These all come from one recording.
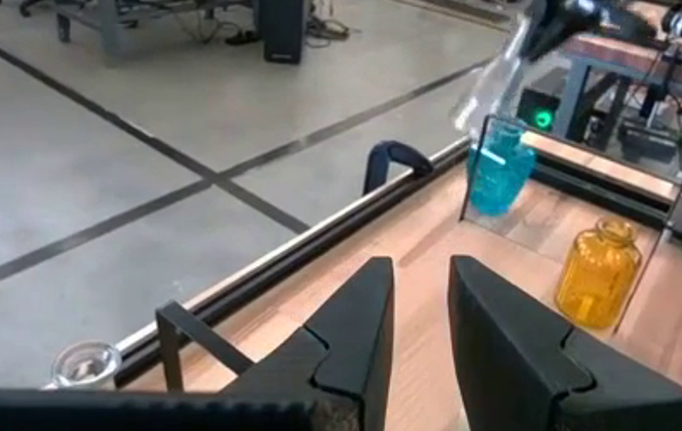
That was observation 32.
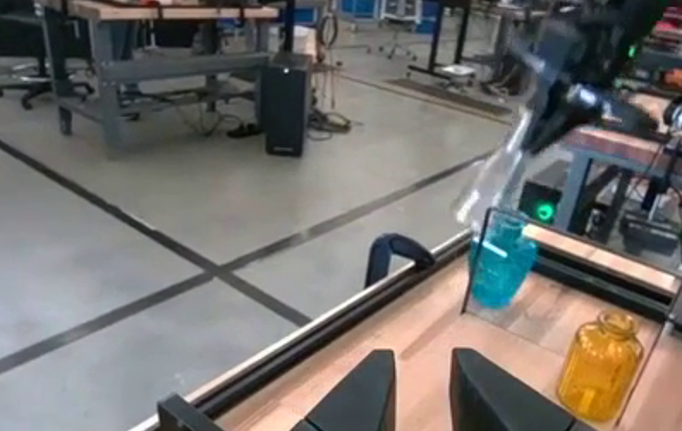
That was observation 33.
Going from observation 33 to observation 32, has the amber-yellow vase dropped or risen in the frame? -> risen
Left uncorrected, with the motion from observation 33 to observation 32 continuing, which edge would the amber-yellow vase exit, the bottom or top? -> top
